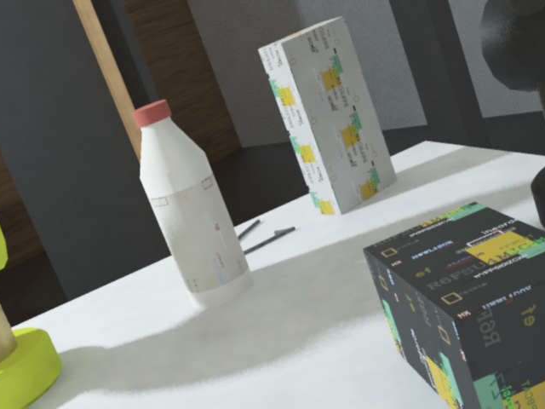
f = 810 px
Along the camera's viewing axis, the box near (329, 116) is 79 cm out.
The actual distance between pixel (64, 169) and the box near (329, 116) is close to 203 cm.
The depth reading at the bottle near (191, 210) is 66 cm.
